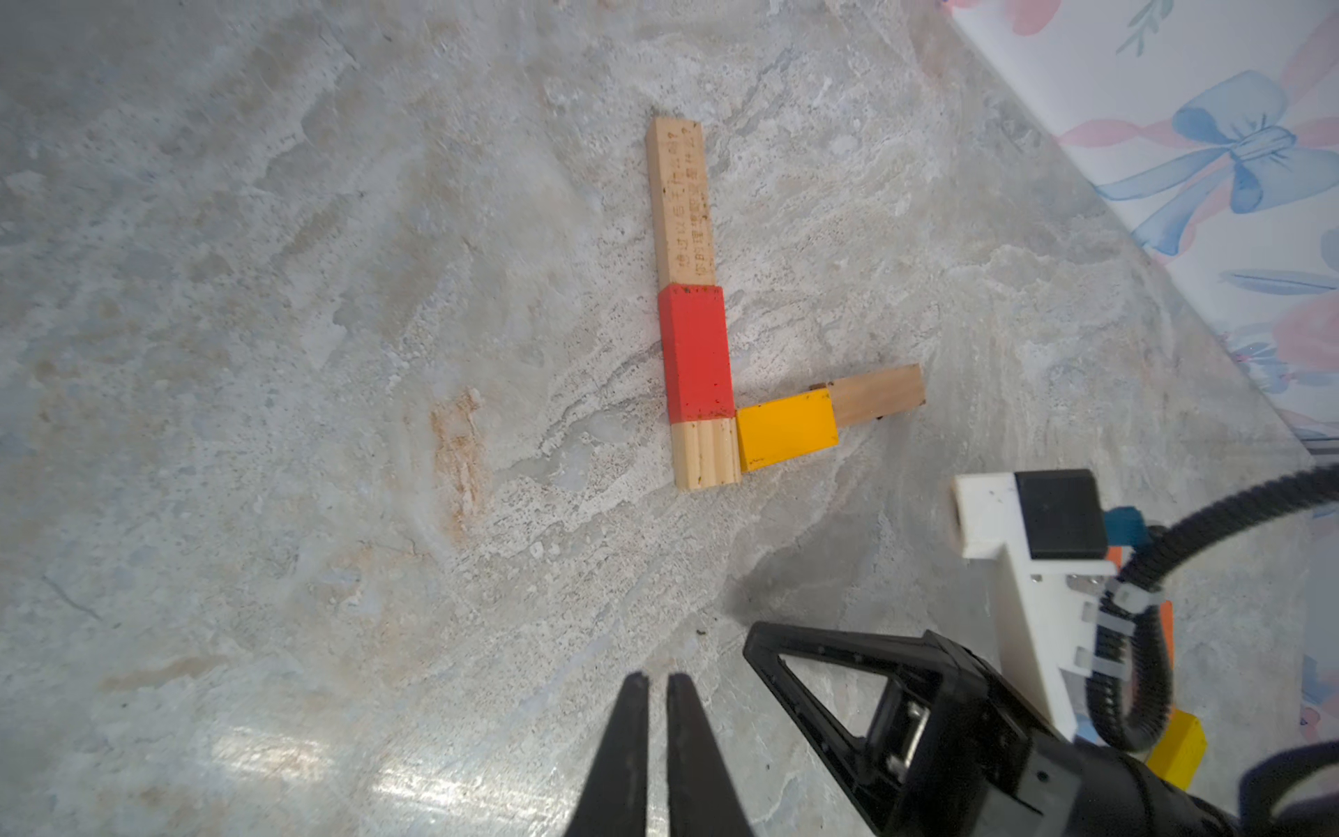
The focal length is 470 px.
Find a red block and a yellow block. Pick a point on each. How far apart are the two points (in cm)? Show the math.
Red block: at (699, 385), depth: about 21.9 cm
Yellow block: at (788, 428), depth: about 23.9 cm
Difference in the image plane: about 5.0 cm
Depth difference = 23.9 - 21.9 = 2.0 cm
Straight-line distance = sqrt(difference in the image plane^2 + depth difference^2) = sqrt(5.0^2 + 2.0^2) = 5.4 cm
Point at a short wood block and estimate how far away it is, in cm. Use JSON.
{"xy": [881, 393], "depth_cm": 26.9}
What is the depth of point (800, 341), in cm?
26.4
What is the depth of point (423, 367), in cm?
18.6
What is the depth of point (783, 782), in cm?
24.3
